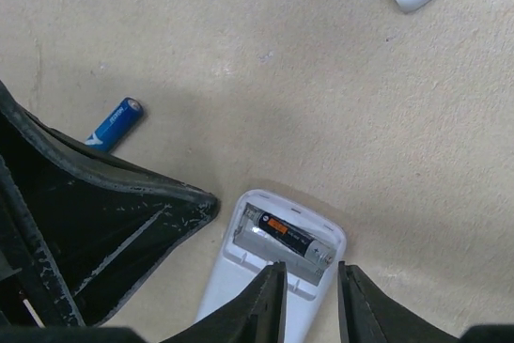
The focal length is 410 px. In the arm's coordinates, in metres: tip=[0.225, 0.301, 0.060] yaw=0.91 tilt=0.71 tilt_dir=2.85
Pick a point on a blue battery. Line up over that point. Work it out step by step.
Blue battery: at (117, 124)
Spot straight below the gripper: (333, 246)
Offset right in the picture ≈ -0.113 m
Offset up in the picture ≈ 0.052 m
Picture right, in the arm's axes = (cos(yaw), sin(yaw)) = (cos(0.91), sin(0.91)) = (0.614, 0.790)
Picture up, in the arm's axes = (-sin(yaw), cos(yaw)) = (-0.790, 0.614)
Move = offset right × picture right + offset up × picture up = -0.113 × (0.614, 0.790) + 0.052 × (-0.790, 0.614) = (-0.110, -0.057) m
New position = tip + move = (0.225, 0.301) + (-0.110, -0.057) = (0.115, 0.244) m
Distance to move = √((-0.110)² + (-0.057)²) = 0.124 m
Lined up before moving (within 0.02 m)? 0.124 ≥ 0.02, so no
